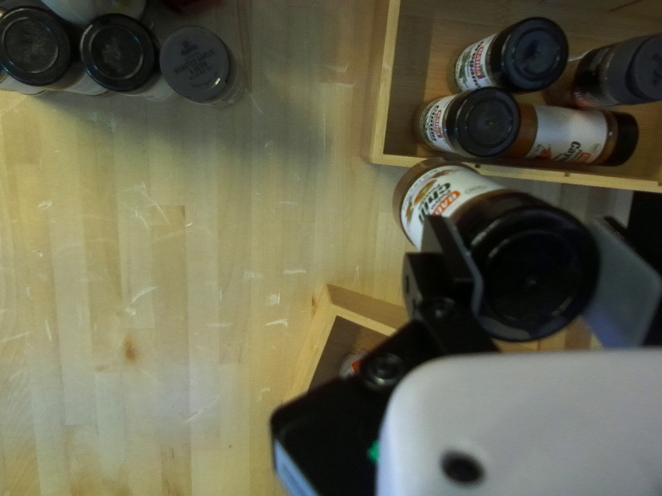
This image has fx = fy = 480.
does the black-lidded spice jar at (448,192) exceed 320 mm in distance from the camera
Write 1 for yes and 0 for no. 0
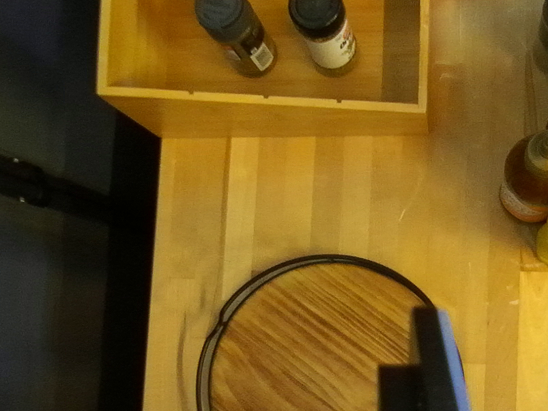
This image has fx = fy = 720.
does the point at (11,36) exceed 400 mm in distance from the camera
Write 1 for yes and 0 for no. 1
